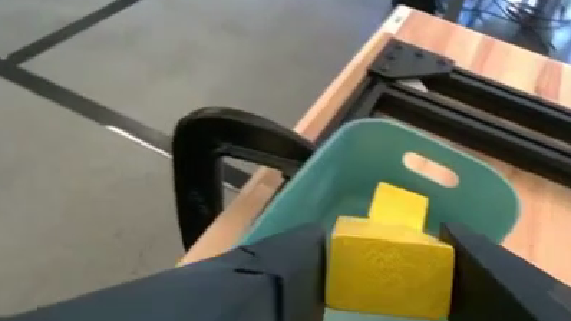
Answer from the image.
In camera coordinates, the spot at pixel x=543, y=298 has a depth of 6 centimeters.
The image puts the spot at pixel x=389, y=101 at a depth of 35 centimeters.
The depth of the spot at pixel x=9, y=86 is 166 centimeters.
Seen from the camera, the spot at pixel x=185, y=132 lies at a depth of 28 centimeters.
distance from the spot at pixel x=389, y=101 to the yellow block @ x=390, y=270 is roughly 27 centimeters
Depth comparison of the yellow block @ x=390, y=270 and the spot at pixel x=135, y=252: the farther is the spot at pixel x=135, y=252.
